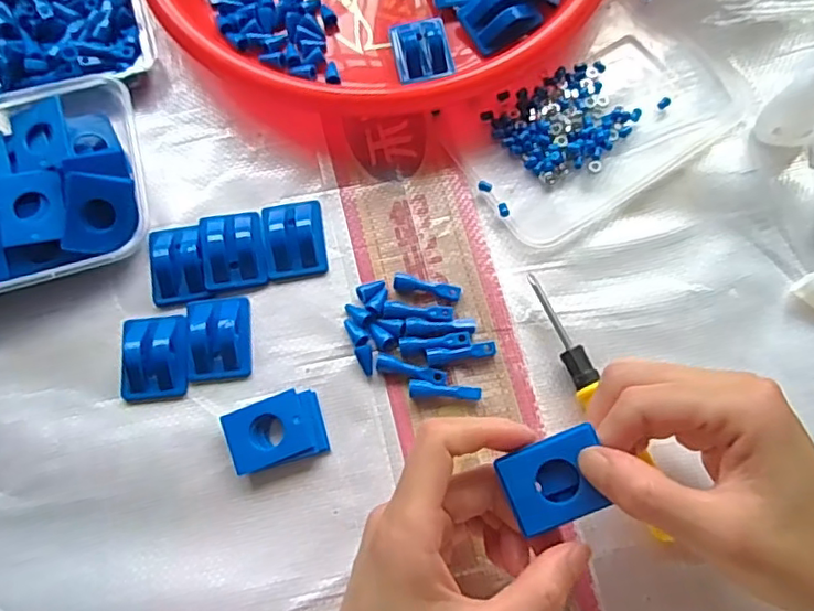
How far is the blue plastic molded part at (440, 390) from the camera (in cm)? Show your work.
Endpoints: (408, 389), (482, 392)
Real size ≈ 3.8 cm
Size in the image = √((482 - 408)² + (392 - 389)²) = 74 px
Focal length ≈ 660 px
Depth = focal length × real size / size in the image = 660 × 3.8 / 74 = 33.9 cm
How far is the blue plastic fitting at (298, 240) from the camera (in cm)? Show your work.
Endpoints: (289, 203), (299, 278)
Real size ≈ 4.2 cm
Size in the image = √((299 - 289)² + (278 - 203)²) = 76 px
Depth = focal length × real size / size in the image = 660 × 4.2 / 76 = 36.5 cm
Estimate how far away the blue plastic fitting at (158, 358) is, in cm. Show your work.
Endpoints: (154, 317), (154, 401)
Real size ≈ 4.5 cm
Size in the image = 401 - 317 = 84 px
Depth = focal length × real size / size in the image = 660 × 4.5 / 84 = 35.4 cm
